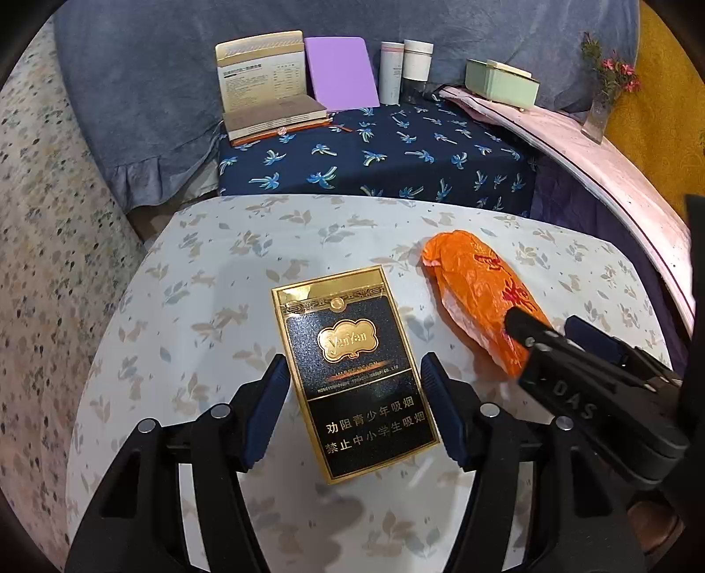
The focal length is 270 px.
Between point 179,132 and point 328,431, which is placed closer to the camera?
point 328,431

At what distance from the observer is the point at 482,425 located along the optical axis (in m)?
0.066

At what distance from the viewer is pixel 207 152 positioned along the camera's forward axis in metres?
0.543

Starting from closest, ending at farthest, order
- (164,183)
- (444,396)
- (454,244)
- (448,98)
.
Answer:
(444,396) → (454,244) → (164,183) → (448,98)

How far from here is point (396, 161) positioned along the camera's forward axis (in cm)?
40.6

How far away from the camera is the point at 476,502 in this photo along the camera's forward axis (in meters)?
0.039

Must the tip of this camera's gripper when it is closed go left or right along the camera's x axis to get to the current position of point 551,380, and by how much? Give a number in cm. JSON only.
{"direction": "right", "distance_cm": 7.8}

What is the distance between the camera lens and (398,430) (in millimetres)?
104

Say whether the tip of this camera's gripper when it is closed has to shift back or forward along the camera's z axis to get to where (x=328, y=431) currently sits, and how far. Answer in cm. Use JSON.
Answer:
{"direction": "back", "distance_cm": 3.1}

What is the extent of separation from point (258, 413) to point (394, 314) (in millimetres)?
74

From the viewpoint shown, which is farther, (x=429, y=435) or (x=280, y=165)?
(x=280, y=165)

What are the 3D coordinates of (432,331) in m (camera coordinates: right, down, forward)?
(0.059, 0.034, 0.194)

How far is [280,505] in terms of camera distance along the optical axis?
0.118 metres

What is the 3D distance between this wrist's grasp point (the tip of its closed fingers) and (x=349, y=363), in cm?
1.9

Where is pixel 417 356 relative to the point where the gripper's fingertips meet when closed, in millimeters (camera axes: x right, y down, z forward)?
(45, 15, 52)

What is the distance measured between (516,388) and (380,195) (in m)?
0.357

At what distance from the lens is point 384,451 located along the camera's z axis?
0.099 metres

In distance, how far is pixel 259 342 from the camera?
0.188m

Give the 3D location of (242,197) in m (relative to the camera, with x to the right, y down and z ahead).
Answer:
(-0.138, -0.110, 0.305)

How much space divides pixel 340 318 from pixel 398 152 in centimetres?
40.4

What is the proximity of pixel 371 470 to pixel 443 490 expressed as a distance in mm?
73

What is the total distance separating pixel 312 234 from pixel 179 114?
52.6cm

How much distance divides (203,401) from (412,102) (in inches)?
32.96

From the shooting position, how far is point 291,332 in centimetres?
11.3

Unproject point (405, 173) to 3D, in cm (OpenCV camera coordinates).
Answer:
(8.5, -18.4, 41.1)

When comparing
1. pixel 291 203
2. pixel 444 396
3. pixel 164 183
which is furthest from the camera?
pixel 164 183
